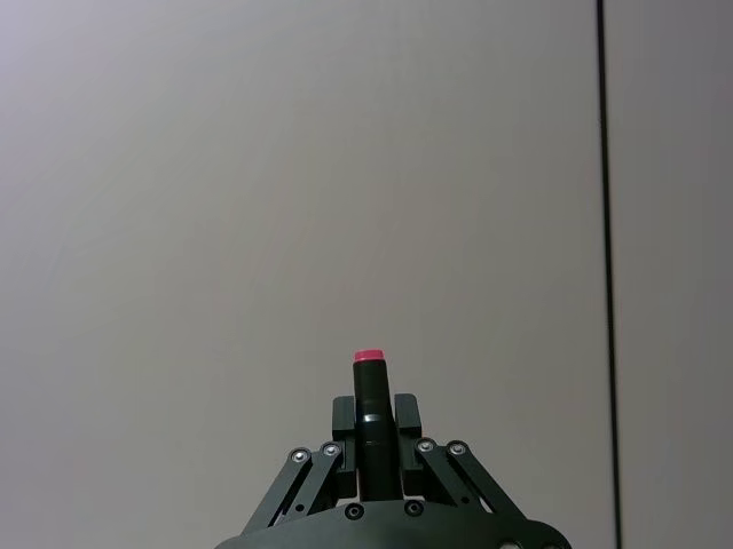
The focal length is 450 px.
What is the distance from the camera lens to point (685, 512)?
0.261 meters

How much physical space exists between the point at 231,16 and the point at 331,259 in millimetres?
168

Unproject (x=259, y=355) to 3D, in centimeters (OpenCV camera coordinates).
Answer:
(-7.6, 5.9, 33.0)

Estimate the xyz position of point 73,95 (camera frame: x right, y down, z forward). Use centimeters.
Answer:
(-21.8, -13.5, 33.6)

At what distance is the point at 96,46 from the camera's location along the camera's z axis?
0.322 meters

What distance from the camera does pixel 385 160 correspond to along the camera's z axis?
27.5cm

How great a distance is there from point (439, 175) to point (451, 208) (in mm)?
21

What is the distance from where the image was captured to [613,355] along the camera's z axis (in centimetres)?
25.6

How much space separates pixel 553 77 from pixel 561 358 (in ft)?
0.520

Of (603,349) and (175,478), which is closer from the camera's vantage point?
(603,349)

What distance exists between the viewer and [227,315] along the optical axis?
33.2 centimetres

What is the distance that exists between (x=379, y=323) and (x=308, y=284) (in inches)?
2.16

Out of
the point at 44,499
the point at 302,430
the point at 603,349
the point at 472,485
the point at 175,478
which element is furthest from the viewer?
the point at 44,499

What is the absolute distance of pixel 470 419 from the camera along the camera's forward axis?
29.1 centimetres

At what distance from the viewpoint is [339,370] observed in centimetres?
31.2

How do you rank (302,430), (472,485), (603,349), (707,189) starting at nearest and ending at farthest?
(472,485), (707,189), (603,349), (302,430)

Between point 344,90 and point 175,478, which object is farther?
point 175,478

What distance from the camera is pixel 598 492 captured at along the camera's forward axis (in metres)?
0.274

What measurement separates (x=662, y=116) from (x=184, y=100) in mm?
289

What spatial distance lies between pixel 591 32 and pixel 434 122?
0.090m

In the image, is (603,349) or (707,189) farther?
(603,349)

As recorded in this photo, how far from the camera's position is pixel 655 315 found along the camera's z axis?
9.66 inches

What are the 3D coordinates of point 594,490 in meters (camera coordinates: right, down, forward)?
(0.143, 0.133, 0.275)
